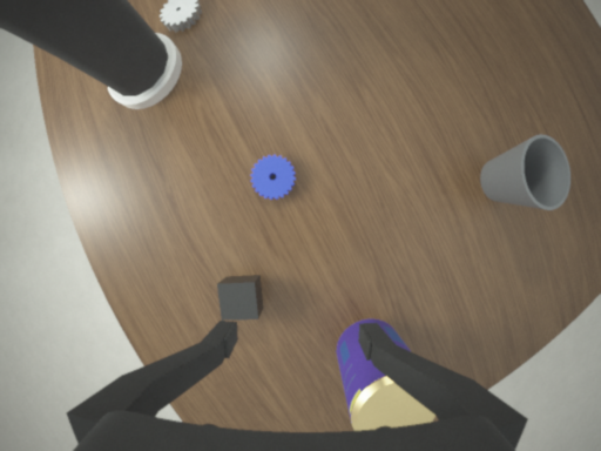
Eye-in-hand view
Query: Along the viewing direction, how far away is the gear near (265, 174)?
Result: 284 millimetres
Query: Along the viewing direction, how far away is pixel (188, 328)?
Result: 303 millimetres
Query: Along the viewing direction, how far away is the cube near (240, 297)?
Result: 266 millimetres
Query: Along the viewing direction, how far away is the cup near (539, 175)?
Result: 245 millimetres
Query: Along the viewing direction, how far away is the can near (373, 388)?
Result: 180 millimetres
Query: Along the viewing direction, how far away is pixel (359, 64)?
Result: 291 millimetres
